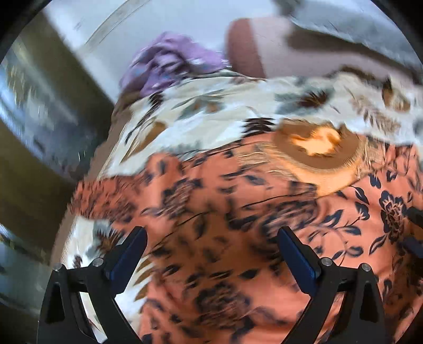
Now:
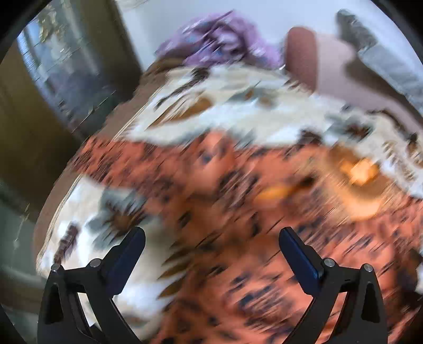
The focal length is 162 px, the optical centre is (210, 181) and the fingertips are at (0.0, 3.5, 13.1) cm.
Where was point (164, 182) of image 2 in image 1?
[129, 206]
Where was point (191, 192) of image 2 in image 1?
[141, 210]
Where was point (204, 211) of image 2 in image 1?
[154, 223]
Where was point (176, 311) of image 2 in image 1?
[147, 309]
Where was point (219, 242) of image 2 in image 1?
[169, 246]
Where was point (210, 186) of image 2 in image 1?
[155, 202]
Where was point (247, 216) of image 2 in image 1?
[191, 220]
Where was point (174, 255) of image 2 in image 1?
[141, 263]
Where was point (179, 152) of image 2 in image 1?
[139, 177]
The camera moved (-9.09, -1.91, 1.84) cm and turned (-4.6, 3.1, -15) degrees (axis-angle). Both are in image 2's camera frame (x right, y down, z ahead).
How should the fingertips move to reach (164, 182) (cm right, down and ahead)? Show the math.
In image 1: (129, 206)
Lens distortion: too large to triangulate
Depth by eye ≈ 22.9 cm
Right of the camera = (x − centre x) × depth ÷ focal length = (164 − 210) × 22.9 ÷ 162 = -6.5 cm
Down from the camera = (y − centre y) × depth ÷ focal length = (182 − 181) × 22.9 ÷ 162 = 0.1 cm
From the fingertips = (right, down, depth) − fingertips = (-6.5, 0.1, 22.9) − (0.0, 3.5, 13.1) = (-6.5, -3.4, 9.8) cm
Would closing now pinch that exact spot? no
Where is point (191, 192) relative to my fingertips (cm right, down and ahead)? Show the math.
In image 1: (141, 210)
Lens distortion: small
Without the rotation = (141, 210) rotated by (4.6, -3.1, 15) degrees = (127, 177)
Parallax in x = 127 − 191 = -64 px
Pixels from centre = 127 − 210 = -83 px
Depth = (focal length × move right − pixels from centre × move ahead) ÷ parallax = (162 × (-9.09) − (-83) × 1.84) ÷ (-64) = (-1472.58 − (-152.72)) ÷ (-64) = -1319.86 ÷ (-64) = 20.6 cm
Right of the camera = (x − centre x) × depth ÷ focal length = (191 − 210) × 20.6 ÷ 162 = -2.4 cm
Down from the camera = (y − centre y) × depth ÷ focal length = (192 − 181) × 20.6 ÷ 162 = 1.4 cm
From the fingertips = (right, down, depth) − fingertips = (-2.4, 1.4, 20.6) − (0.0, 3.5, 13.1) = (-2.4, -2.1, 7.5) cm
Would closing now pinch that exact spot? no
